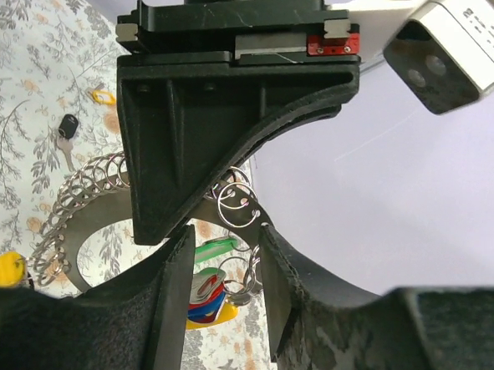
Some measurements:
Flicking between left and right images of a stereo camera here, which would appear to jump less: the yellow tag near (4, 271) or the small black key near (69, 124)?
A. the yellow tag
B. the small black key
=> B. the small black key
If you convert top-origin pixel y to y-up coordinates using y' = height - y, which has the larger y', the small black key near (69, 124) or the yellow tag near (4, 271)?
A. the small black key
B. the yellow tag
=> A. the small black key
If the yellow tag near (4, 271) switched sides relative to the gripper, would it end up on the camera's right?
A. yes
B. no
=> A. yes
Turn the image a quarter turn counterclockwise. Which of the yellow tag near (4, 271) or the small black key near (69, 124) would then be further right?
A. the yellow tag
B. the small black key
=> A. the yellow tag
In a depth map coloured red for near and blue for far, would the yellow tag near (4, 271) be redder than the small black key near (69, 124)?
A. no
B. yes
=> B. yes
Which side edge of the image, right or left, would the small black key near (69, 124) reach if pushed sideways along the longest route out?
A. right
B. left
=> A. right
